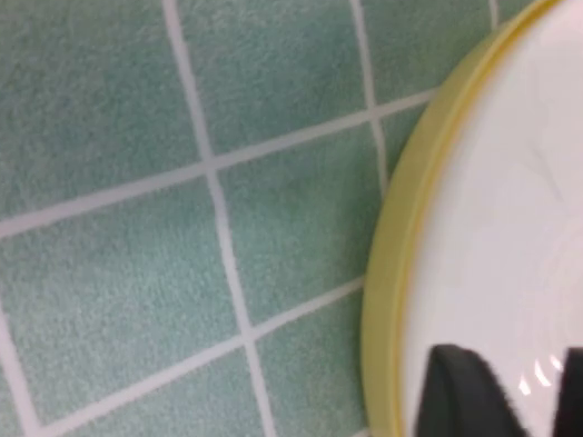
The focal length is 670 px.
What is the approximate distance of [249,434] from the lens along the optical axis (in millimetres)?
188

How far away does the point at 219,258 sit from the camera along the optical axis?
17.9 cm

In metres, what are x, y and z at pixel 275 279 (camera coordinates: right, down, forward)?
(-0.004, 0.017, 0.188)

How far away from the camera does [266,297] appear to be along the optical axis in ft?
0.61

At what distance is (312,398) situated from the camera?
198 millimetres

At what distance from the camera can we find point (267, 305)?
0.19 metres

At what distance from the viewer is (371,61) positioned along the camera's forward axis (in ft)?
0.65

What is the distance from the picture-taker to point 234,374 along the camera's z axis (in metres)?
0.18

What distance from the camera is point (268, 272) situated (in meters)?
0.19

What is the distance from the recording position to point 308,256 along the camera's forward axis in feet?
0.63
